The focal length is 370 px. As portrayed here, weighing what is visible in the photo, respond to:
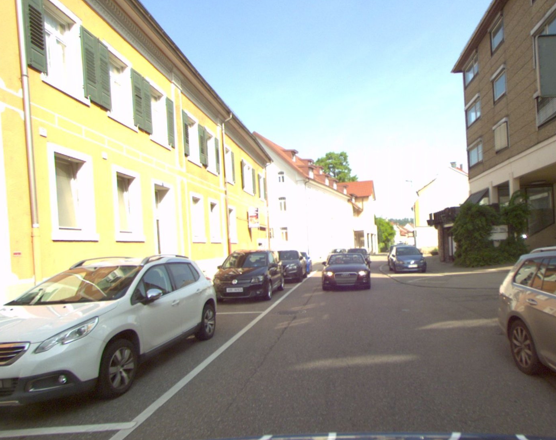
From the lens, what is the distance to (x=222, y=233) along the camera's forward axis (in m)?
18.6

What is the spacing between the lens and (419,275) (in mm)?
18318

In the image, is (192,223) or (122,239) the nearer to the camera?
(122,239)

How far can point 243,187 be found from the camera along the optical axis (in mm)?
22964

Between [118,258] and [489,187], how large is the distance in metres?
22.1

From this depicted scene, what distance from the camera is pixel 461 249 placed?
2187cm

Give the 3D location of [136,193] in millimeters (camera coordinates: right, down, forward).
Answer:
(-3953, -714, 11451)

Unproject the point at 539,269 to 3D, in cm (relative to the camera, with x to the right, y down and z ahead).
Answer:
(298, 56, 374)

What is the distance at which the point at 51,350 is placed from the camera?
3.73 meters

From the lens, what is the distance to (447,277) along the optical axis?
627 inches

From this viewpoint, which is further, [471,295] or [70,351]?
[471,295]

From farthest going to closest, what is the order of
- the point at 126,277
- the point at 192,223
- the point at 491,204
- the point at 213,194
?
the point at 491,204 → the point at 213,194 → the point at 192,223 → the point at 126,277

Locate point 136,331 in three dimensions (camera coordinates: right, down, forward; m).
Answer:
(-1.68, 1.36, 4.66)

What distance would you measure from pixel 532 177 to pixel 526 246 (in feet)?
17.6

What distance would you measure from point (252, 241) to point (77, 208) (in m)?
15.0

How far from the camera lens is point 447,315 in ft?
25.6

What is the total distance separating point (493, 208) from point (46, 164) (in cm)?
1993

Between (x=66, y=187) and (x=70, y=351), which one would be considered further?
(x=66, y=187)

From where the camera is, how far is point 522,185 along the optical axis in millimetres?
21383

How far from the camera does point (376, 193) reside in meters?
64.7

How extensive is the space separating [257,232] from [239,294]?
14.5 meters

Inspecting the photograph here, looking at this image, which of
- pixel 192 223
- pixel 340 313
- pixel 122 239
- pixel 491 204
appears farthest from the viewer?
pixel 491 204

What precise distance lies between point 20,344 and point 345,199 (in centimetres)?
5197
